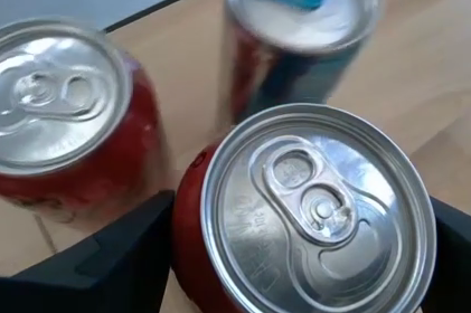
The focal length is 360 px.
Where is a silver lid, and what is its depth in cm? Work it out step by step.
Location: (320, 223)
Opposite edges: (201, 221), (434, 221)
Size in the image = 434 - 201 = 233 px
Physical size ≈ 5.1 cm
Distance from the camera = focal length × physical size / size in the image = 360 × 5.1 / 233 = 7.9 cm
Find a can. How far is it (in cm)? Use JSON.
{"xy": [49, 114], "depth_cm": 10.5}
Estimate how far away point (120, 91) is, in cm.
11.2
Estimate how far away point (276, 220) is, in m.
0.078
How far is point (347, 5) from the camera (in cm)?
12.8
